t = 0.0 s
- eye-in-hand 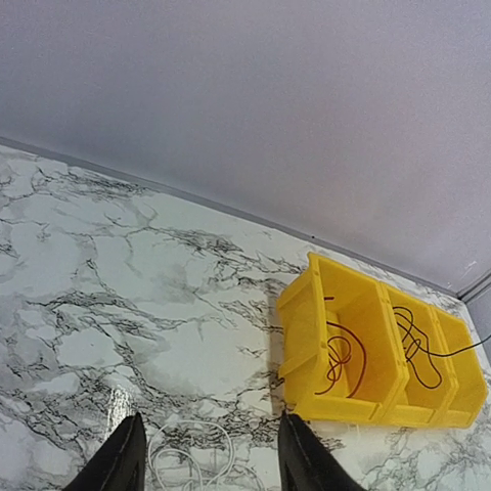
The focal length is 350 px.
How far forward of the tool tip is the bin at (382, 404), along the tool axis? about 0.159 m
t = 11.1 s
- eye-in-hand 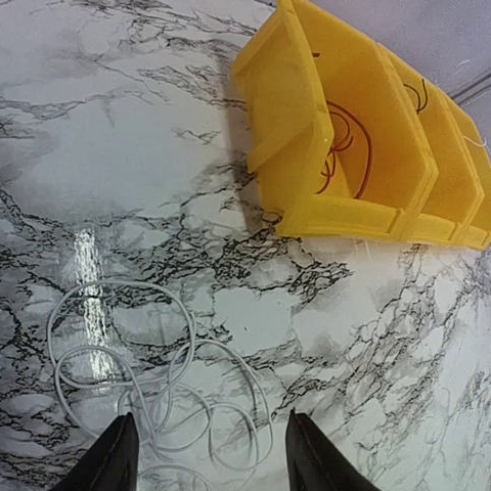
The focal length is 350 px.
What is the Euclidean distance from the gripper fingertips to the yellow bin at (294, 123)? about 0.166 m
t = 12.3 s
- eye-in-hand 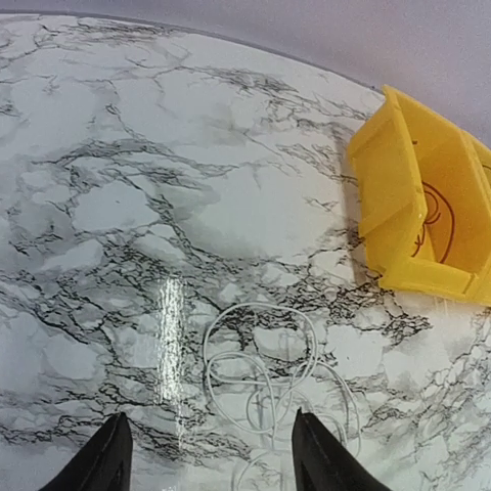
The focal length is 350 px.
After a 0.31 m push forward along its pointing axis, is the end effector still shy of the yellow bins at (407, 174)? no
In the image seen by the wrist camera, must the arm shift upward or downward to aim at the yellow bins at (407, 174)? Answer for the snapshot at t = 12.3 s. up
